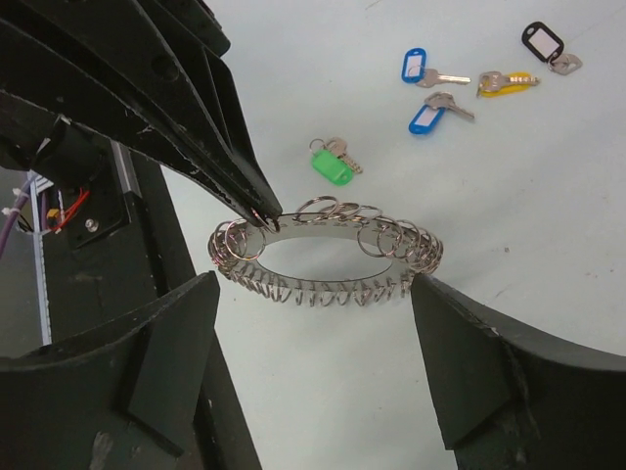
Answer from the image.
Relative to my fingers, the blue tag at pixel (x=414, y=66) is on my right.
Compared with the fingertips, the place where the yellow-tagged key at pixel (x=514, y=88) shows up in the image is higher.
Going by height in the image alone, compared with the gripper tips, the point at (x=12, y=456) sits lower.
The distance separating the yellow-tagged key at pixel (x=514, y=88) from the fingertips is 32.3 centimetres.
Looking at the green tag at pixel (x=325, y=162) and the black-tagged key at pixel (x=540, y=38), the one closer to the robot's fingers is the green tag.
